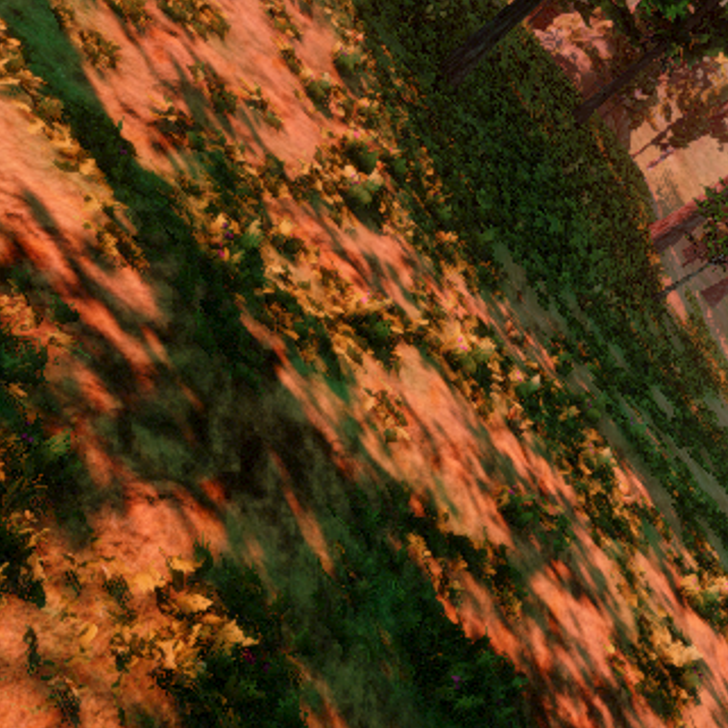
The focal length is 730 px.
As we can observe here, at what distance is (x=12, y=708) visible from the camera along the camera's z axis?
2990 millimetres

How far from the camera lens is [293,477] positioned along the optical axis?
5836 millimetres

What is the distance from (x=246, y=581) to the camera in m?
4.55

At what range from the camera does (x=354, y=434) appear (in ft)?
23.3

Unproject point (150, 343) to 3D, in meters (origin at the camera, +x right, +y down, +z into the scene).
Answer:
(-1.59, -0.14, 5.44)

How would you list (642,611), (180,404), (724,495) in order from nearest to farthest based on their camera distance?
(180,404) → (642,611) → (724,495)

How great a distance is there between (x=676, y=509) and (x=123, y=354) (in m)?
11.7

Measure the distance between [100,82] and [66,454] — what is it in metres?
5.01

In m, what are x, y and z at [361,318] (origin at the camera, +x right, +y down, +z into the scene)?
(-0.02, -0.52, 8.56)

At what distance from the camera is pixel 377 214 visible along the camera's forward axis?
36.9 ft

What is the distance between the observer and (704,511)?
1501 cm

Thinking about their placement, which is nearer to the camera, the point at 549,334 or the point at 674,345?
the point at 549,334

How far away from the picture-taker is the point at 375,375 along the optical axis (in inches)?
326

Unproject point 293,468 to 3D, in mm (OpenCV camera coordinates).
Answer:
(-573, 864, 5920)

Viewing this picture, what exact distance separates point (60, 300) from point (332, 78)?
966cm

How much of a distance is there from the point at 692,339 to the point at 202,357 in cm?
2753

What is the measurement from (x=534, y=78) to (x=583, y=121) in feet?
10.0

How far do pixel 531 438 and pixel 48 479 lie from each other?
26.2 ft

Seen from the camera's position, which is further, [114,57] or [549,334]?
[549,334]

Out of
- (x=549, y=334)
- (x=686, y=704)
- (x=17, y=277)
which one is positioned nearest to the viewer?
(x=17, y=277)

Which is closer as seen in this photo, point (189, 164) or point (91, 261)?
point (91, 261)

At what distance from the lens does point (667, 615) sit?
10.2 metres

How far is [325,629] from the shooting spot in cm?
497
